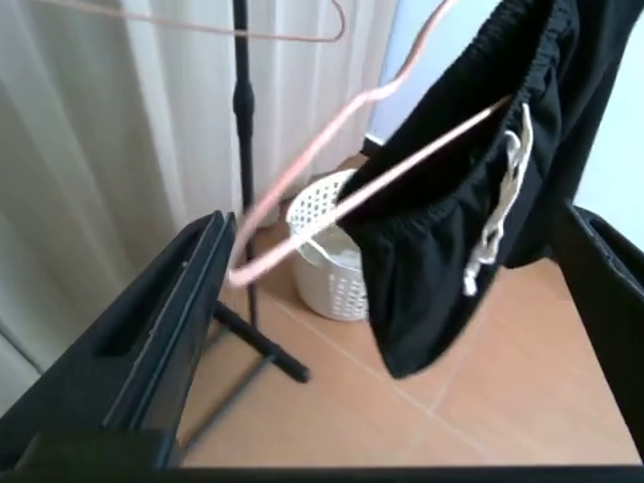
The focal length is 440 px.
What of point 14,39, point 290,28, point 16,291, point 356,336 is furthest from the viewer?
point 356,336

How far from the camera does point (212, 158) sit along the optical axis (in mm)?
1166

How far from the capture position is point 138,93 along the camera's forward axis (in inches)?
33.05

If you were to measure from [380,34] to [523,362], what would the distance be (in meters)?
1.219

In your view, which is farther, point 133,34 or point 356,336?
point 356,336

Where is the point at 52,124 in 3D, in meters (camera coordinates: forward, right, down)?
(0.801, -0.467, -0.205)

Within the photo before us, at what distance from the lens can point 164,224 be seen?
3.658 feet

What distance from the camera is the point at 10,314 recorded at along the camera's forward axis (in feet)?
2.910

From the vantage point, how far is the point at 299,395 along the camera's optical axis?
123.3 centimetres

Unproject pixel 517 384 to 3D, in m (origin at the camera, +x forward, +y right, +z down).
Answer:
(1.296, 0.599, 0.440)

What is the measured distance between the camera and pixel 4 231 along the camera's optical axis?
0.848 m

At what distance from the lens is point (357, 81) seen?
1.588 metres

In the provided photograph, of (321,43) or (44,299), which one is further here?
(321,43)

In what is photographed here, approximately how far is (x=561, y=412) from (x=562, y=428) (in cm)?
5.0

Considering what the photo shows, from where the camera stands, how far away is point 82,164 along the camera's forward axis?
0.911 metres

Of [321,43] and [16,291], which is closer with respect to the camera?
[16,291]

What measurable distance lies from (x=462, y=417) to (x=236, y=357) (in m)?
0.671

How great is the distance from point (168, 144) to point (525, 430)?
121.5cm

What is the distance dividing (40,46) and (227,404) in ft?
2.941

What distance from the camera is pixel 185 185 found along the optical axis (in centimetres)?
119.4

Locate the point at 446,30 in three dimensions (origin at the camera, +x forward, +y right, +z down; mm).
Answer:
(1445, 419, -715)

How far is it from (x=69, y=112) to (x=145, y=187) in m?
0.223

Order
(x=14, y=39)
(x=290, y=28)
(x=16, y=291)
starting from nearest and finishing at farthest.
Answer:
(x=14, y=39) → (x=16, y=291) → (x=290, y=28)
